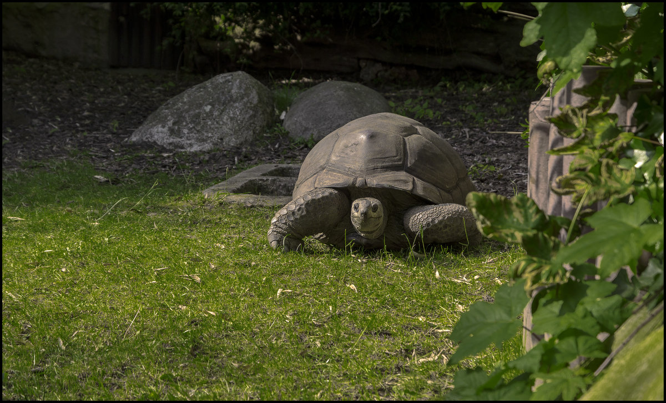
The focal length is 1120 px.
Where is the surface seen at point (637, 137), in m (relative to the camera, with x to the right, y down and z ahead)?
(0.59, -0.12, 2.17)

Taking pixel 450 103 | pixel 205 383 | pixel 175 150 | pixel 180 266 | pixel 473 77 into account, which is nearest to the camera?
pixel 205 383

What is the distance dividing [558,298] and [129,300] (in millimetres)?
2663

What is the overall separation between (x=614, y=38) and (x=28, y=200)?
20.3 feet

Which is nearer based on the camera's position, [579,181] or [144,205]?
[579,181]

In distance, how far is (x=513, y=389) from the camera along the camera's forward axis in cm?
235

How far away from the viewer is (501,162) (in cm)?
961

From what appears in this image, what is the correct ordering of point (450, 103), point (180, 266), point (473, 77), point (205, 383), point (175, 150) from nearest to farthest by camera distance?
1. point (205, 383)
2. point (180, 266)
3. point (175, 150)
4. point (450, 103)
5. point (473, 77)

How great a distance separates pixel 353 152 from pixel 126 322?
2.22m

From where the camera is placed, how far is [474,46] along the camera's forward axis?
54.4 ft

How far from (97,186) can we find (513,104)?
6579 millimetres

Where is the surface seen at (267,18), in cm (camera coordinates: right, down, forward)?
(-97, -272, 1656)

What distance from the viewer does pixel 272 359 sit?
3.68m

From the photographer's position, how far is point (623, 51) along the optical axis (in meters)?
2.62

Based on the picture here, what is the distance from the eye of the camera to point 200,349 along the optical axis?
12.6 feet

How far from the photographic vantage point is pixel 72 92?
15.2m

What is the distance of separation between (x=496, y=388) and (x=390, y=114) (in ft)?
16.1

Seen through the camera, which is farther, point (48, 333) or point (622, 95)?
point (48, 333)

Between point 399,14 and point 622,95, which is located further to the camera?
point 399,14

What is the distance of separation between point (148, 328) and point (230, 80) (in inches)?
349

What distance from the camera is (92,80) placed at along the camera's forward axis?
16.8m

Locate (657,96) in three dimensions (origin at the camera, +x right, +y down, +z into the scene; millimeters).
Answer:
(663, -214, 2283)

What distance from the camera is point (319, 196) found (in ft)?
18.9
